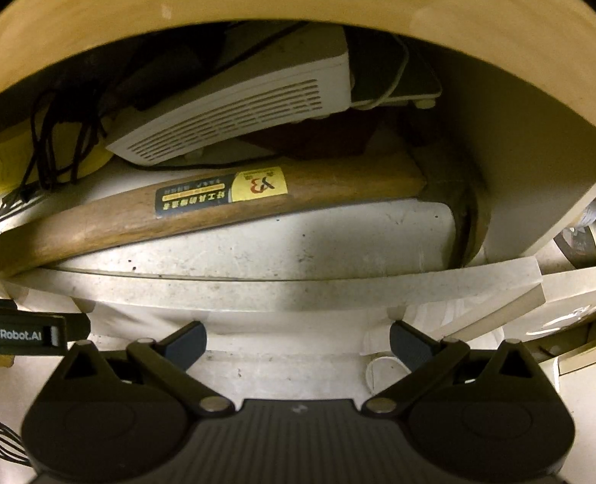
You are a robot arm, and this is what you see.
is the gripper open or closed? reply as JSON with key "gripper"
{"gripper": "open"}
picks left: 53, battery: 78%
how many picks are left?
53 picks
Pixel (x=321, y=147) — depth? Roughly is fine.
About 17 centimeters.
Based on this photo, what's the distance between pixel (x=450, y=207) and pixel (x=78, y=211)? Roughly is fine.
About 23 centimeters.
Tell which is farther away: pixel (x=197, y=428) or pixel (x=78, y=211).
Pixel (x=78, y=211).
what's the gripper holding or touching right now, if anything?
Nothing, it's empty
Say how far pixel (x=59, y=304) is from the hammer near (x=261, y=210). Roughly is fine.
About 14 centimeters.
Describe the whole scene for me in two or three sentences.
A black two-jaw gripper faces an open, light-coloured shelf or compartment with a curved wooden edge above it. Inside is a long wooden-handled tool with a yellow and dark label, and behind it sit a white vented device and some dark cables. The surfaces look a bit dusty and scuffed.
